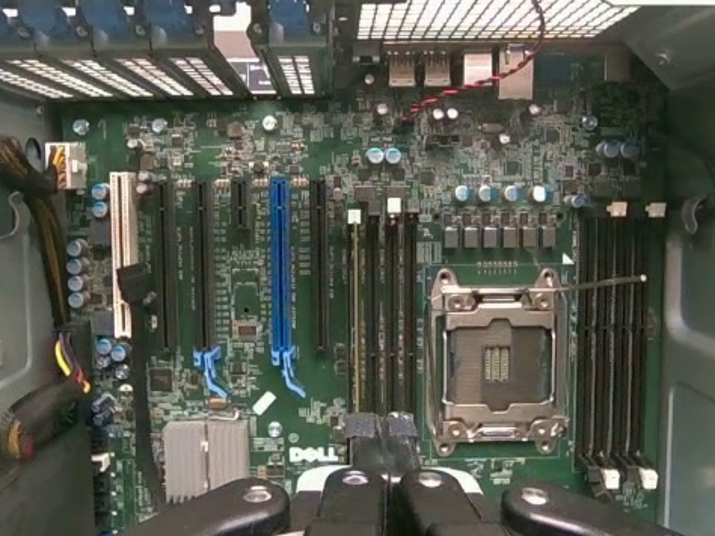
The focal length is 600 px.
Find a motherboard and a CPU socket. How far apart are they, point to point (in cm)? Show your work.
Motherboard: at (450, 268), depth ~ 32.3 cm
CPU socket: at (497, 348), depth ~ 32.4 cm
Gap across the image ~ 5.1 cm
Depth gap = 32.4 - 32.3 = 0.1 cm
Total distance = sqrt(gap across the image**2 + depth gap**2) = sqrt(5.1**2 + 0.1**2) = 5.1 cm
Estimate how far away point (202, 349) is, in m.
0.316
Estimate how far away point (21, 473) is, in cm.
24.3
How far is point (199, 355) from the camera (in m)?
0.310
